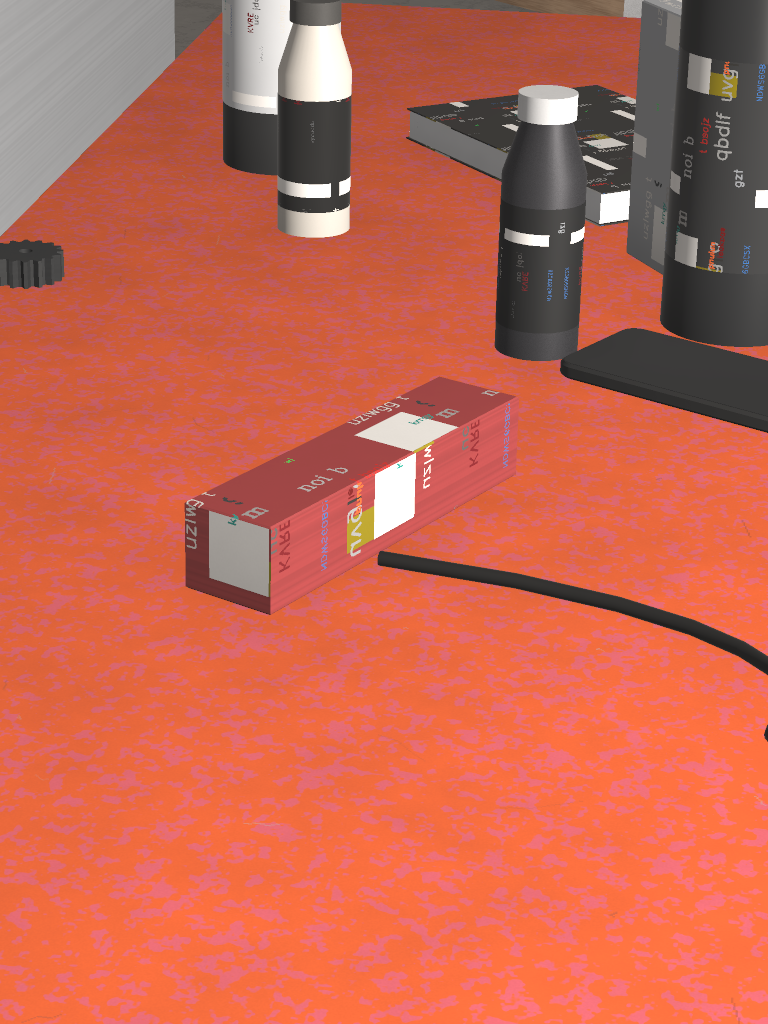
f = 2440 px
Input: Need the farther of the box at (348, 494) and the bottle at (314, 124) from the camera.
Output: bottle
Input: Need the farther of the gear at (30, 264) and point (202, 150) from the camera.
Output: point (202, 150)
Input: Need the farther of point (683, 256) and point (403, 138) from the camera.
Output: point (403, 138)
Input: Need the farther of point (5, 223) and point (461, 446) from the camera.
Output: point (5, 223)
